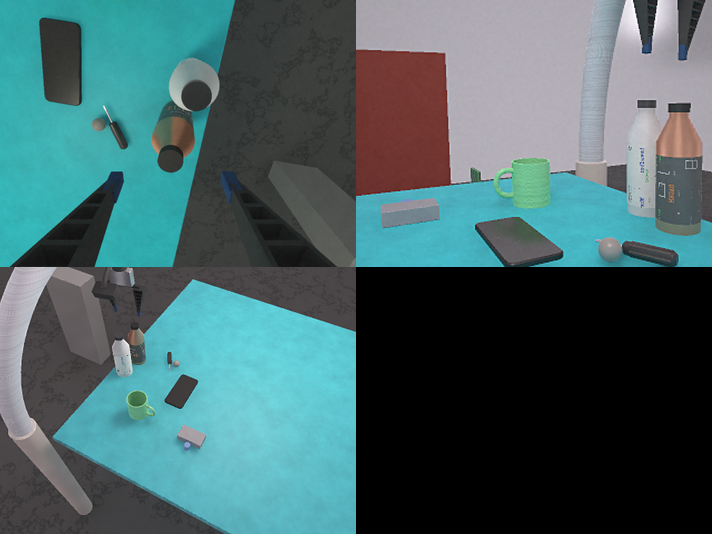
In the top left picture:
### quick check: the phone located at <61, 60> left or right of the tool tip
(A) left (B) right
(A)

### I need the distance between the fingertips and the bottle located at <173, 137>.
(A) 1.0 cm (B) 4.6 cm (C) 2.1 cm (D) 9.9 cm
(D)

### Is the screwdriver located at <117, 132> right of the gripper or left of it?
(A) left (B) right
(A)

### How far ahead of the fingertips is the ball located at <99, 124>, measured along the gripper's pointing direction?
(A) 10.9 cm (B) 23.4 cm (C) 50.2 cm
(B)

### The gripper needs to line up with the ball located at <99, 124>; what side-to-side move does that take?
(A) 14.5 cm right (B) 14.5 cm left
(B)

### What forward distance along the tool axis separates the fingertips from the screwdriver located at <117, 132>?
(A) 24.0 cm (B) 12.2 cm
(A)

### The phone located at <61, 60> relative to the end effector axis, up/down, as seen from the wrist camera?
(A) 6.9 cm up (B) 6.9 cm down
(A)

